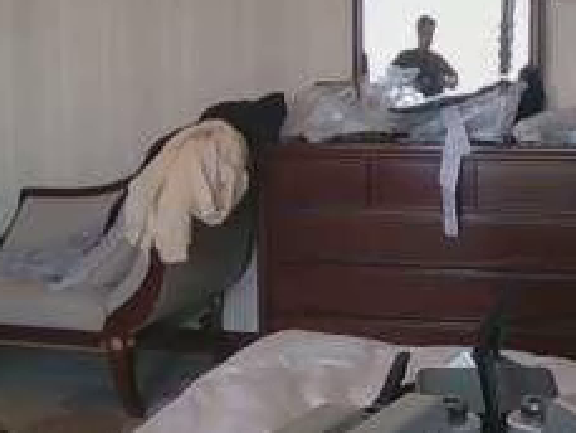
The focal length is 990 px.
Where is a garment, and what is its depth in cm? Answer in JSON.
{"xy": [197, 179], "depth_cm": 310.2}
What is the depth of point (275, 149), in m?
3.352
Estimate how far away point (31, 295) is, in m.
3.317
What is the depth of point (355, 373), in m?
1.630
